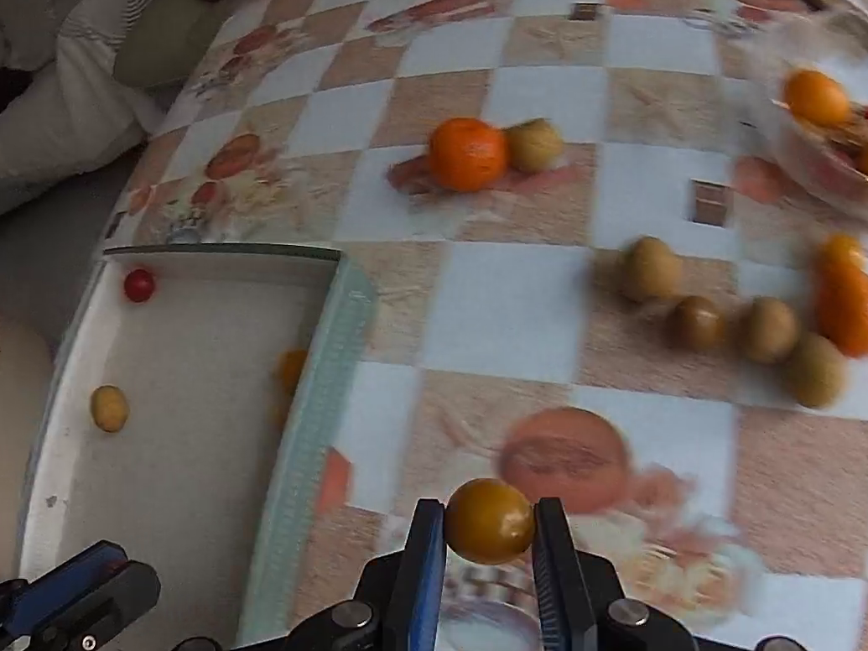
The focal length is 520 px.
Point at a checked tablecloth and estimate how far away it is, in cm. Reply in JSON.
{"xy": [666, 419], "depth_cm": 18.8}
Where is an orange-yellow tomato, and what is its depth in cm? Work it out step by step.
Position in the image: (490, 521)
Edge pixels: (489, 478), (489, 565)
Apparent size = 565 - 478 = 87 px
Physical size ~ 2.0 cm
Distance from the camera = focal length * physical size / apparent size = 520 * 2.0 / 87 = 12.0 cm
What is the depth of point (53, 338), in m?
1.175
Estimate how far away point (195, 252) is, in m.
0.241
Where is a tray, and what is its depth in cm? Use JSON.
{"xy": [179, 419], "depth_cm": 24.1}
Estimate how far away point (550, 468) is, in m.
0.193
